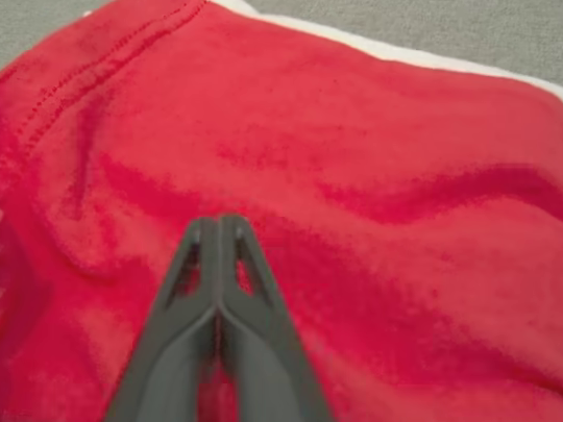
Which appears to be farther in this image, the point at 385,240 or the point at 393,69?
the point at 393,69

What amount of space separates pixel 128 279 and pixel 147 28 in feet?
0.297

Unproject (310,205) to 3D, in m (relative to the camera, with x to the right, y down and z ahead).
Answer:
(0.007, -0.001, 0.128)

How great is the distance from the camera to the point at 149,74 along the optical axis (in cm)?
15.4

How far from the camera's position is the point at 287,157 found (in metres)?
0.137

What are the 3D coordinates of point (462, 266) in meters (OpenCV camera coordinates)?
(0.038, 0.012, 0.119)

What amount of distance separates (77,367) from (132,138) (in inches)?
2.48

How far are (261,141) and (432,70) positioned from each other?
54 mm

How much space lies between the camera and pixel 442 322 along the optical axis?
113 mm

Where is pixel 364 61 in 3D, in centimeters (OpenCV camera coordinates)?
(2.4, -4.4, 15.6)

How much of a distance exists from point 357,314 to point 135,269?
0.052 m

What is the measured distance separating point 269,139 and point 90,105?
0.180 ft

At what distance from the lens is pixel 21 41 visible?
0.876 ft

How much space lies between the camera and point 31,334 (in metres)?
0.120

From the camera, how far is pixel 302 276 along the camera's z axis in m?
0.122

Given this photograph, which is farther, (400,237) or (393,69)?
(393,69)

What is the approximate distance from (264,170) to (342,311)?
4.1cm

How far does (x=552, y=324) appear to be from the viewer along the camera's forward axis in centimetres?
11.4

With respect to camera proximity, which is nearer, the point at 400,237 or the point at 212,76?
the point at 400,237

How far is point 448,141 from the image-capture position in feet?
0.444

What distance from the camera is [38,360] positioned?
11.7 cm
